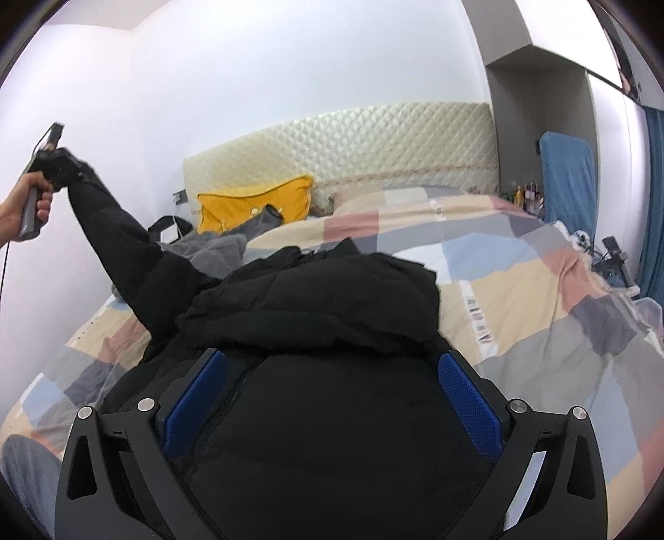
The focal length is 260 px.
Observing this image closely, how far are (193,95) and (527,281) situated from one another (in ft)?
6.052

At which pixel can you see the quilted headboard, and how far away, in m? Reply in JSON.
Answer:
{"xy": [352, 141], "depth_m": 1.094}

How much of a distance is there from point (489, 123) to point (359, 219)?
916 millimetres

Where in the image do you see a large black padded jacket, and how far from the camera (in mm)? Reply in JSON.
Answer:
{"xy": [324, 332], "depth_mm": 320}

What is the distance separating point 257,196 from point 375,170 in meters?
0.582

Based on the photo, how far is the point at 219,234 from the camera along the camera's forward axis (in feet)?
3.383

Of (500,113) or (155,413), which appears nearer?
(155,413)

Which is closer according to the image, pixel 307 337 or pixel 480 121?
pixel 307 337

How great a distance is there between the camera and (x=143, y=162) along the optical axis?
4.465ft

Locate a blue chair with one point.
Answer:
(568,175)

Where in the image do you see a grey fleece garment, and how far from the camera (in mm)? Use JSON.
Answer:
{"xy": [212, 247], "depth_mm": 755}

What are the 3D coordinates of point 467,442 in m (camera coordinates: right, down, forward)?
(0.132, 0.157, 0.180)

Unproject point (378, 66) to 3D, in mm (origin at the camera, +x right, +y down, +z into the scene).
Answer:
(248, -1065, 951)

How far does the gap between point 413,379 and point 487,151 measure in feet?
4.082

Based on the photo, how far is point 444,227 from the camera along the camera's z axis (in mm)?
695

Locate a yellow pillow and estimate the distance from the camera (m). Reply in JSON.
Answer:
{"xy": [257, 204], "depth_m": 1.152}

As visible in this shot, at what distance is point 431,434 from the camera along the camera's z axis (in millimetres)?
203

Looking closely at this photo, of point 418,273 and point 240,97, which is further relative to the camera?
point 240,97

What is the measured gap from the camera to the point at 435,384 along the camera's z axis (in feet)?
0.874

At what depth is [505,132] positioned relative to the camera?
92.5cm

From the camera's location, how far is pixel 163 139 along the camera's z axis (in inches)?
50.25

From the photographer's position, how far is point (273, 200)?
1.121 metres

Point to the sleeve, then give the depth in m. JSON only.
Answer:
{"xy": [125, 249], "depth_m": 0.320}
